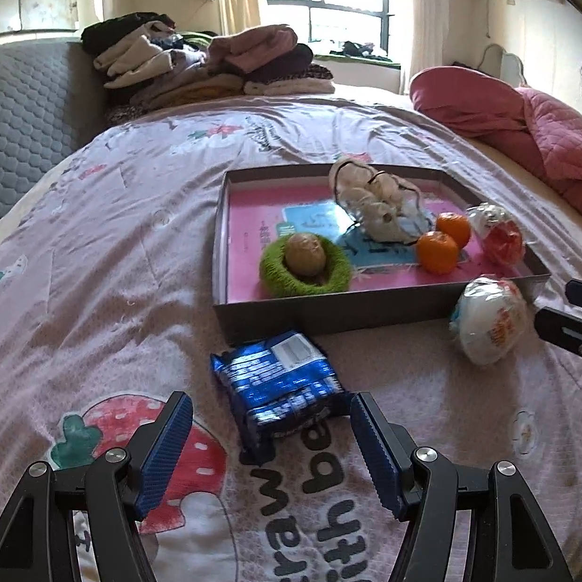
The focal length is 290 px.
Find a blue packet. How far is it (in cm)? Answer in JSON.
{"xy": [282, 385], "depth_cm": 14.0}
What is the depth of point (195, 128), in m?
0.529
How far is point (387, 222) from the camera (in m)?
0.224
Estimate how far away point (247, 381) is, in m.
0.144
